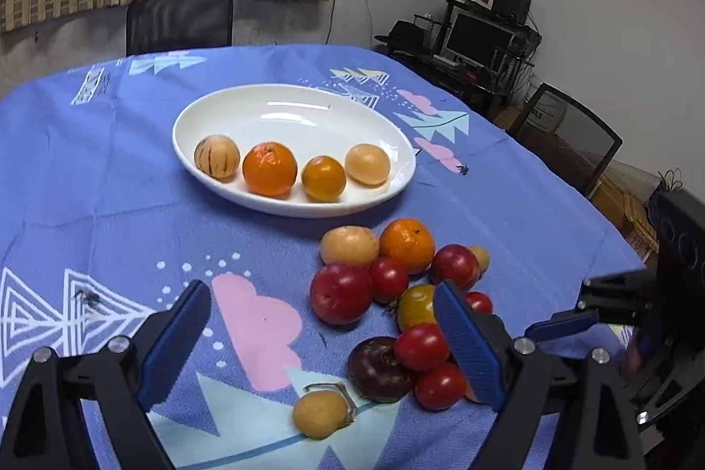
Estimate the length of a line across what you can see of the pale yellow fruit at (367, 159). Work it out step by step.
Physical span ~ 4.3 cm
Opposite edges: (367, 143), (367, 187)
Span in pixels = 187 - 143 = 44 px
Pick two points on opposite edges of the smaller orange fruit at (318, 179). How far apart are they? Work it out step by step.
Physical span ~ 3.7 cm
Opposite edges: (301, 179), (346, 179)
Span in pixels = 346 - 301 = 45 px
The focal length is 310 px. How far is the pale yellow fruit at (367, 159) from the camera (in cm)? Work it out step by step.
Depth = focal length * physical span / span in pixels = 310 * 4.3 / 44 = 30.3 cm
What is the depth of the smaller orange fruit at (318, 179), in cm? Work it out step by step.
Depth = focal length * physical span / span in pixels = 310 * 3.7 / 45 = 25.5 cm
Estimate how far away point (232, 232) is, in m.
0.226
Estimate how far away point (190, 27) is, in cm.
96.0
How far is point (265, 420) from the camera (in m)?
0.128
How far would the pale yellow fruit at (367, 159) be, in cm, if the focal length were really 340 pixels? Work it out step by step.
Depth = focal length * physical span / span in pixels = 340 * 4.3 / 44 = 33.2 cm
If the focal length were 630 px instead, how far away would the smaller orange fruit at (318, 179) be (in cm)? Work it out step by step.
Depth = focal length * physical span / span in pixels = 630 * 3.7 / 45 = 51.8 cm
